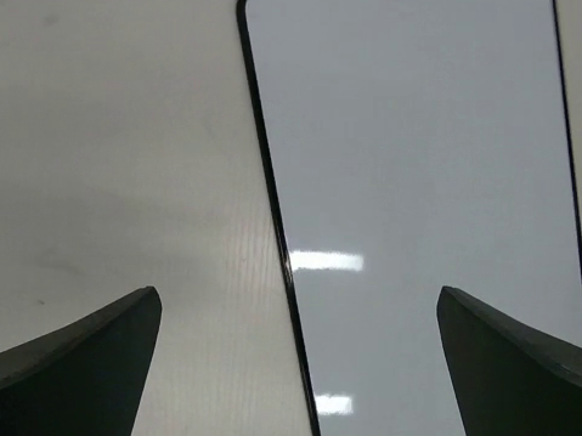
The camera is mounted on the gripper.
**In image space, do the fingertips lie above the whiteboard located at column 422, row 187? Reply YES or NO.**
NO.

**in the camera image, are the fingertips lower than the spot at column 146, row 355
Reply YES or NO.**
NO.

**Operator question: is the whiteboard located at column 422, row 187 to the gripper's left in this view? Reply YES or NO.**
NO

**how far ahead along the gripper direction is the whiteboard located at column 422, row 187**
Approx. 8.0 inches.

